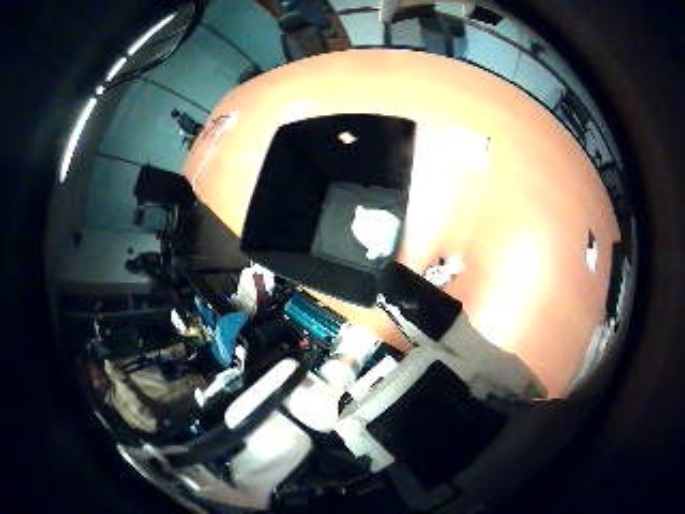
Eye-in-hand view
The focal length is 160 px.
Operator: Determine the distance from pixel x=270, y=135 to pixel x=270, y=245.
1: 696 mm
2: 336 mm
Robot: 1
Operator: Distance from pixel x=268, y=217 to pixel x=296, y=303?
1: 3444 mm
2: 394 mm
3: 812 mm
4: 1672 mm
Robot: 2
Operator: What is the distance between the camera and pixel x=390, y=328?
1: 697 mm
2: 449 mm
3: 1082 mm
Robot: 2
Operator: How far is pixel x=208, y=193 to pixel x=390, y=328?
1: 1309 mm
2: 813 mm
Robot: 1
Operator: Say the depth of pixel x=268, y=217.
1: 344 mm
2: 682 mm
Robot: 1
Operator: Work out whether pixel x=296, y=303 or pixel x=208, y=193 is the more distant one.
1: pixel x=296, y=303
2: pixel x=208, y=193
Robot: 2
